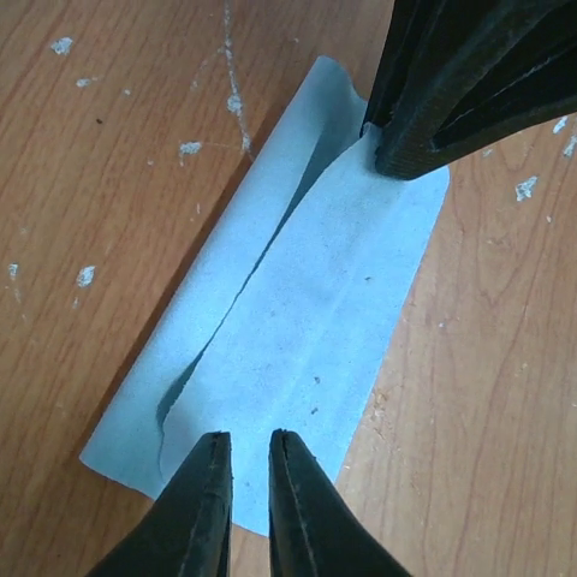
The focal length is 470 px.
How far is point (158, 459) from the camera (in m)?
0.12
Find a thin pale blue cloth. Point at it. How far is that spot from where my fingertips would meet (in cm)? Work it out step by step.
Where the fingertips would meet: pixel (250, 462), depth ≈ 9.5 cm
Thin pale blue cloth: pixel (269, 339), depth ≈ 13.3 cm
Ahead = object depth - fingertip depth = 13.3 - 9.5 = 3.8 cm
Right of the fingertips ≈ 0.6 cm
Down from the fingertips ≈ -2.1 cm
Total distance = √(ahead² + right² + down²) = √(3.8² + 0.6² + (-2.1)²) = 4.4 cm
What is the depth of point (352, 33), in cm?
16.1
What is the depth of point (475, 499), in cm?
14.6
